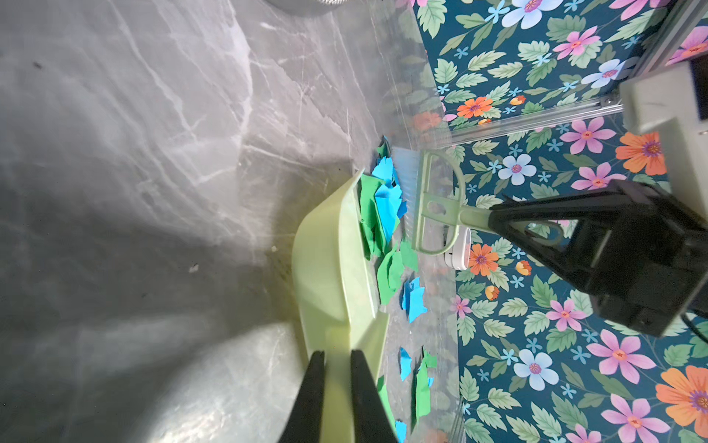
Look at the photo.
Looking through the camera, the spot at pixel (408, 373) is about 28.9 centimeters away.
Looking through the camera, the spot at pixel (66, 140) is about 6.5 centimeters away.
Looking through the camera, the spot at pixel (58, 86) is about 6.4 centimeters away.
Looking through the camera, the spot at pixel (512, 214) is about 20.5 centimeters away.
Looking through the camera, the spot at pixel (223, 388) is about 9.8 centimeters away.
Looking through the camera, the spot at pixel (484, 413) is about 66.6 centimeters away.
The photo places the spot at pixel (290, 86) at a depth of 14.1 centimeters.
